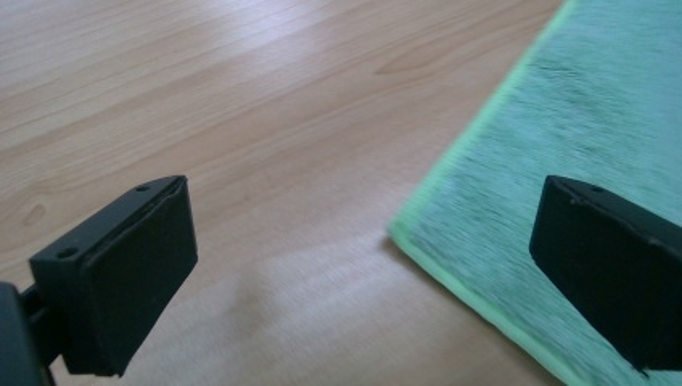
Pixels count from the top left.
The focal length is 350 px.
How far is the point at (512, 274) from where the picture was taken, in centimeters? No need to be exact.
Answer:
12
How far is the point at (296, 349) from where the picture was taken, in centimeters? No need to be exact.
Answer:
11
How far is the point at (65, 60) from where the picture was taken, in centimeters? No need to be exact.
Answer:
17
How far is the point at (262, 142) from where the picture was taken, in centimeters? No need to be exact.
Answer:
15
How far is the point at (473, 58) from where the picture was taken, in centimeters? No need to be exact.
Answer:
17
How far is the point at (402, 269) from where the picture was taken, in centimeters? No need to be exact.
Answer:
13
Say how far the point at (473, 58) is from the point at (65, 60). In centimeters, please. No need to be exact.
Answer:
20
